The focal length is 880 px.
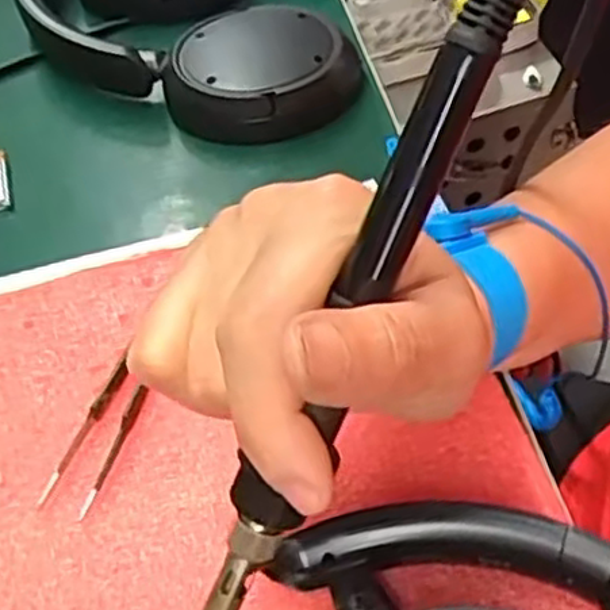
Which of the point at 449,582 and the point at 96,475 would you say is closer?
the point at 449,582

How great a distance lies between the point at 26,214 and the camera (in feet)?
1.290

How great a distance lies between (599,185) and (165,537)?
199 mm

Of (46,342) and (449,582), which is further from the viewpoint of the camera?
(46,342)

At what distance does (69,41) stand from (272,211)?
9.23 inches

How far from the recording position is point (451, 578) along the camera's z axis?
26.9 centimetres

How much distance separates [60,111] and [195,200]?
0.102m

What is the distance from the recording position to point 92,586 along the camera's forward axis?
281 mm

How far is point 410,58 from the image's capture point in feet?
2.088

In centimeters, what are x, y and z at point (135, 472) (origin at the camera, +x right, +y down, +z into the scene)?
(-5.4, 5.4, 30.2)

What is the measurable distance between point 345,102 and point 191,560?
0.710 ft

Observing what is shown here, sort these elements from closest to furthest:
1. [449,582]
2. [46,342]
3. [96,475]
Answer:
1. [449,582]
2. [96,475]
3. [46,342]

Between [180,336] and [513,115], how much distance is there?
49.0 cm

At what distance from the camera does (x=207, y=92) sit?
386 mm

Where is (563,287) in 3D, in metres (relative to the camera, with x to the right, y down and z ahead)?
(0.090, -0.006, 0.297)

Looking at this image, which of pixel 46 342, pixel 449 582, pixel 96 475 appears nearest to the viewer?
pixel 449 582

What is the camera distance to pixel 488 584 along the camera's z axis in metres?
0.267

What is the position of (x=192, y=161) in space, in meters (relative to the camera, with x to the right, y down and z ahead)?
(-0.049, -0.065, 0.397)

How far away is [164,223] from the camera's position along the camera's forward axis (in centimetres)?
37.5

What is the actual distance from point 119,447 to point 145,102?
0.610ft

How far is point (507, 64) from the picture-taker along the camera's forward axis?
2.127 feet

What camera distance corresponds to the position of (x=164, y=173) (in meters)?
0.395
